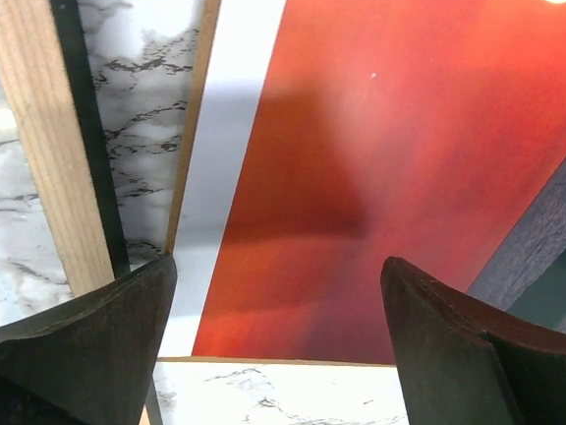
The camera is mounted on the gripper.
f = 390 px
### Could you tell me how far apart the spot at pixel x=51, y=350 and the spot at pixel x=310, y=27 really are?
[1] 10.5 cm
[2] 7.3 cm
1

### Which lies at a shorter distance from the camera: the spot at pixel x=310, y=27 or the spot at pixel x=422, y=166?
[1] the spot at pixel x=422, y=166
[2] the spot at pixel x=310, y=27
2

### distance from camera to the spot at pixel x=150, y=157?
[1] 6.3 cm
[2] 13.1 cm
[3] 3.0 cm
2

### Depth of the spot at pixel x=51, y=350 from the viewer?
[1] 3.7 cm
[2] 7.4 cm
2

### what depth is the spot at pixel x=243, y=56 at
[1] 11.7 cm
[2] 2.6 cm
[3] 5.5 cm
1

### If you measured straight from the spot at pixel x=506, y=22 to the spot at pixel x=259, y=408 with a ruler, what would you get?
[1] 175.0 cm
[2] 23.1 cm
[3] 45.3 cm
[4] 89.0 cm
2

